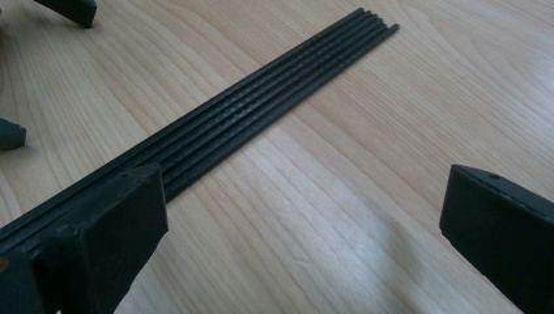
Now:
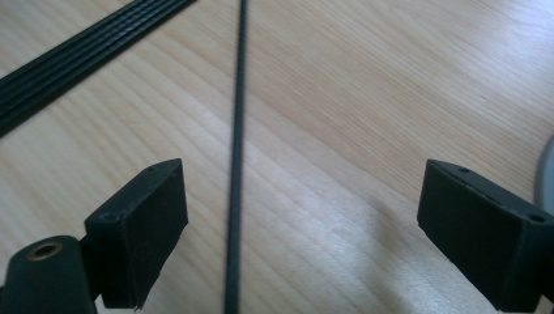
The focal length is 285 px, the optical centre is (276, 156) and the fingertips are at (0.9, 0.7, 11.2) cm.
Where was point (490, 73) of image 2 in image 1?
out of view
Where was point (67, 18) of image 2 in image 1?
[204, 77]
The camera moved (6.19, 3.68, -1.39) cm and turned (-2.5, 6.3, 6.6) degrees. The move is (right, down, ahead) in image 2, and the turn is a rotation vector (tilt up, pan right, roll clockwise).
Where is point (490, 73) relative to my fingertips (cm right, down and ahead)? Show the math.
In image 1: out of view, so can't triangulate
Estimated depth ≈ 14.7 cm
Right of the camera ≈ 11.2 cm
Down from the camera ≈ -4.3 cm
Offset = (right, down, depth) - fingertips = (11.2, -4.3, 14.7) - (0.9, 0.7, 11.2) = (10.3, -5.0, 3.5) cm
Is that point where the fingertips would close? no
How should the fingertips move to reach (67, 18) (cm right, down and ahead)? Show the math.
In image 1: (204, 77)
Lens distortion: small
With the camera's turn undone = (204, 77) rotated by (2.5, -6.3, -6.6) degrees = (159, 71)
Parallax in x = 159 - 67 = 92 px
Pixels from centre = 159 - 276 = -117 px
Depth = (focal length * move right - pixels from centre * move ahead) / parallax = (285 * 6.19 - (-117) * (-1.39)) / 92 = (1764.15 - 162.63) / 92 = 1601.52 / 92 = 17.4 cm
Right of the camera ≈ -12.9 cm
Down from the camera ≈ -8.5 cm
Offset = (right, down, depth) - fingertips = (-12.9, -8.5, 17.4) - (0.9, 0.7, 11.2) = (-13.8, -9.2, 6.2) cm
Is that point where the fingertips would close? no
